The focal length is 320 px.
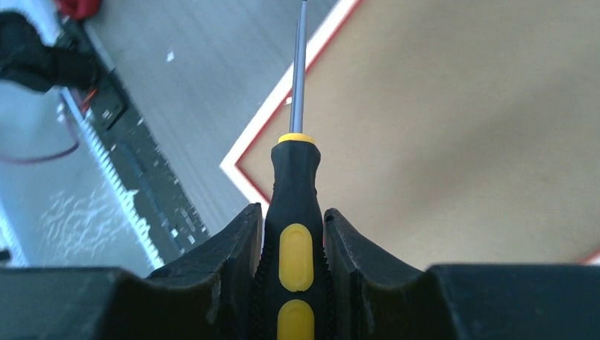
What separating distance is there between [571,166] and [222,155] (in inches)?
14.54

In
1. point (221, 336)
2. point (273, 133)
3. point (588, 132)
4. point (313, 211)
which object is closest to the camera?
point (221, 336)

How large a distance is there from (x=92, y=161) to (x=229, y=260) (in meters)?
0.575

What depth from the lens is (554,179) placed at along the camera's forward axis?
0.890ft

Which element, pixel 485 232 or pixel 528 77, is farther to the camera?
pixel 485 232

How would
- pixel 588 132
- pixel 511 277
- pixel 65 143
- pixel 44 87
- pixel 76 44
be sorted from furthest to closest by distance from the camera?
pixel 65 143 → pixel 76 44 → pixel 44 87 → pixel 588 132 → pixel 511 277

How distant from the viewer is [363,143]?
13.37 inches

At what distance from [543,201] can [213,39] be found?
40.9 centimetres

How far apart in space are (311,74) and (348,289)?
0.314 meters

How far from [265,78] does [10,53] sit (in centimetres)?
32.1

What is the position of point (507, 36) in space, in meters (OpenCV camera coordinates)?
(0.179, -0.116, 0.279)

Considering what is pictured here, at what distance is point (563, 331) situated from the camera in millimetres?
30

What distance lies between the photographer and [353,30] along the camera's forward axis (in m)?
0.337

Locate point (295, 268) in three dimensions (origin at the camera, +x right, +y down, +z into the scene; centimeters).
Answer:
(-0.1, 3.3, 10.7)

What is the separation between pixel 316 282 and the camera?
10.7 centimetres

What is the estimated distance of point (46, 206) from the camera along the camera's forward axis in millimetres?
619

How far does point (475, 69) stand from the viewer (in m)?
0.291

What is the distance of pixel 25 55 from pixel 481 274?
0.557 meters

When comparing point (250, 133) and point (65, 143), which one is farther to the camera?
point (65, 143)

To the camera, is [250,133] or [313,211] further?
[250,133]

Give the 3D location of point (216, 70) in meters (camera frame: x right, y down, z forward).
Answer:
(-0.111, -0.131, 0.428)

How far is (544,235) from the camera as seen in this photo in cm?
27.8

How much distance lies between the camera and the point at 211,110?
0.435 metres
